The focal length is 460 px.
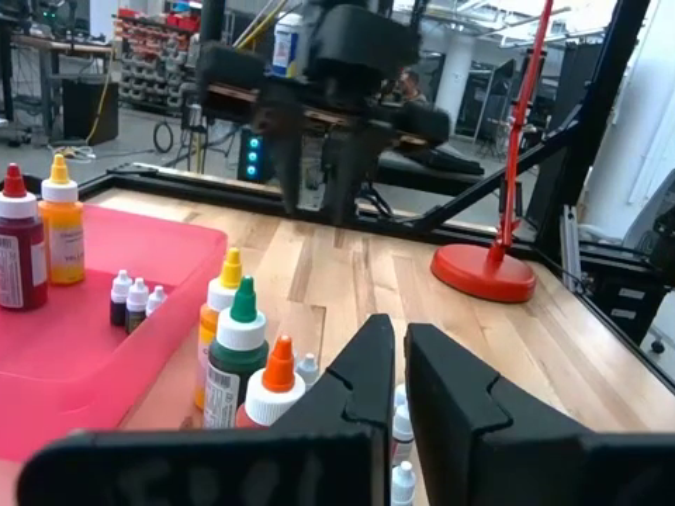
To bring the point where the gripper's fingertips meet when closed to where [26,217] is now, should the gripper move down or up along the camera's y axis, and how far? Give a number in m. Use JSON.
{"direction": "up", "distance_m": 0.050}

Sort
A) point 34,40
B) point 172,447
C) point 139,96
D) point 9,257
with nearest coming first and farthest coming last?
point 172,447
point 9,257
point 34,40
point 139,96

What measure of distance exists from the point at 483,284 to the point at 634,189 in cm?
362.5

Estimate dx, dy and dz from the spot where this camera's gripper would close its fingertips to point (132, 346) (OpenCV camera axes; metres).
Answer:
(-0.151, 0.042, 0.198)

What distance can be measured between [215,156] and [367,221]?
2841mm

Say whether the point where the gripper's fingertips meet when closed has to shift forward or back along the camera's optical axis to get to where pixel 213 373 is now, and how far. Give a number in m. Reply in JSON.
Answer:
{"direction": "forward", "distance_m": 0.161}

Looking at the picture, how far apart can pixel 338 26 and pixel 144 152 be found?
390.4cm

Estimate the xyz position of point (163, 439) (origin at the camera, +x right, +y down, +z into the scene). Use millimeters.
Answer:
(-13, 15, 36)

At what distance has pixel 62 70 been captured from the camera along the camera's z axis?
371.7 cm

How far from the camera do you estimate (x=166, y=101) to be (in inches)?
194.28

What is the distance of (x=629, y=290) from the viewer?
0.750m

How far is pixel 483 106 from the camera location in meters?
3.983

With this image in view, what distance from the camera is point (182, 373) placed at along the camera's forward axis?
365 millimetres

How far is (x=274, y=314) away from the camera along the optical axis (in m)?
0.481

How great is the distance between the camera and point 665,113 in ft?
10.506

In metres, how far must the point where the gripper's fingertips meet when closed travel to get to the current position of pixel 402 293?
0.463

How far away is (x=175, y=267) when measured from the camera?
490 millimetres

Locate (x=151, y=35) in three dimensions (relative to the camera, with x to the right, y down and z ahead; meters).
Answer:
(-1.891, -2.211, 4.729)

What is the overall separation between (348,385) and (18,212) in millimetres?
414

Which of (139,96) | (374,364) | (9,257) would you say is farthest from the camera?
(139,96)

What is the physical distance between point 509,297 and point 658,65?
11.750 ft

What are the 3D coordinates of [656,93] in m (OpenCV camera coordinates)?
(2.336, -1.171, 3.190)

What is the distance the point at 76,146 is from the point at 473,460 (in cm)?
415.9

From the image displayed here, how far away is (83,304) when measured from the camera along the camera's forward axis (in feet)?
1.436

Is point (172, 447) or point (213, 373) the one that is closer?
point (172, 447)

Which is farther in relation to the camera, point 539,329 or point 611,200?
point 611,200

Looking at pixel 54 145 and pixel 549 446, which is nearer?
pixel 549 446
